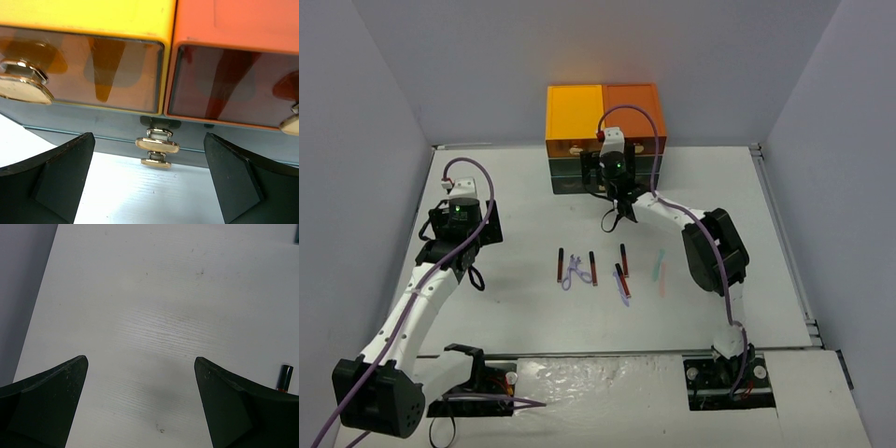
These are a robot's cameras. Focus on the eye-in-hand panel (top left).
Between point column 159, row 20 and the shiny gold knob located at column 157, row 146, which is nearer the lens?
point column 159, row 20

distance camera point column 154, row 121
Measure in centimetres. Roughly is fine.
15

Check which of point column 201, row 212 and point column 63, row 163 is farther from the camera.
point column 201, row 212

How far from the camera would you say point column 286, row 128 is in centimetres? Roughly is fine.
10

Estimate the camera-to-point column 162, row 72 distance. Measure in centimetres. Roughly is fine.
9

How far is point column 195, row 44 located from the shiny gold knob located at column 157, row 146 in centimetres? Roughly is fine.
11

